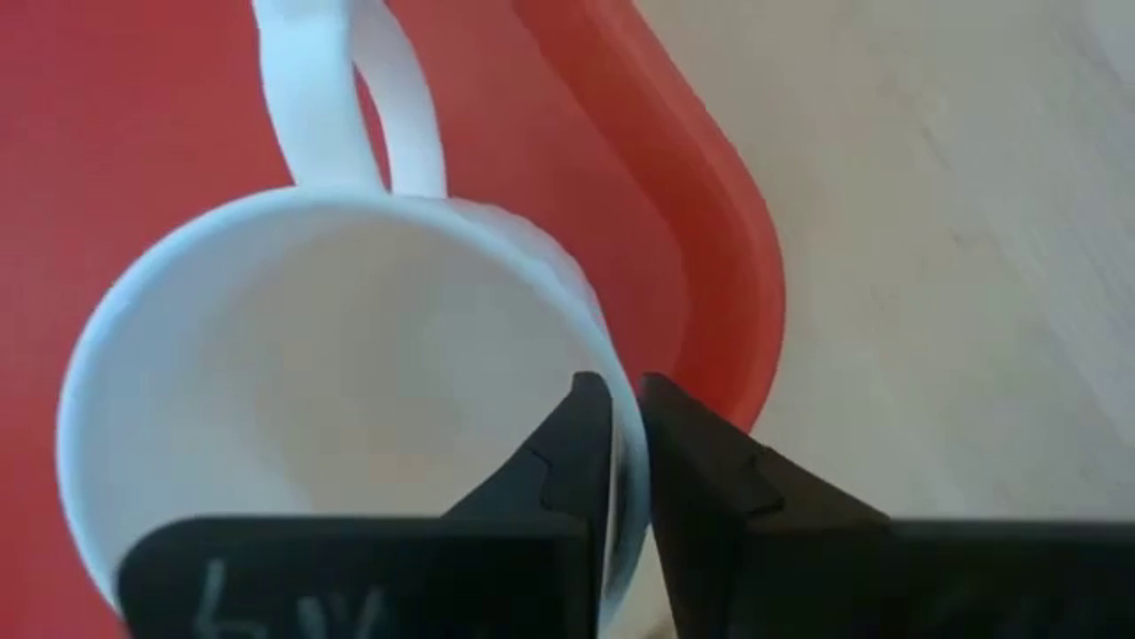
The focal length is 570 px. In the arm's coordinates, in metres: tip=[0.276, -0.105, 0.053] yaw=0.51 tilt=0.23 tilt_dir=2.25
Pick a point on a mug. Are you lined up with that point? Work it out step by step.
Mug: at (337, 345)
Going straight down, the gripper lands at: (621, 415)
Gap right in the image ≈ -0.057 m
Gap up in the image ≈ 0.013 m
Image right, in the arm's axes = (cos(yaw), sin(yaw)) = (cos(0.51), sin(0.51)) = (0.873, 0.488)
Image up, in the arm's axes = (-sin(yaw), cos(yaw)) = (-0.488, 0.873)
Move = gap right × image right + gap up × image up = -0.057 × (0.873, 0.488) + 0.013 × (-0.488, 0.873) = (-0.056, -0.016) m
New position = tip + move = (0.276, -0.105) + (-0.056, -0.016) = (0.220, -0.121) m
Distance to move = √((-0.056)² + (-0.016)²) = 0.058 m
Lined up (within 0.02 m)? 0.058 ≥ 0.02, so no
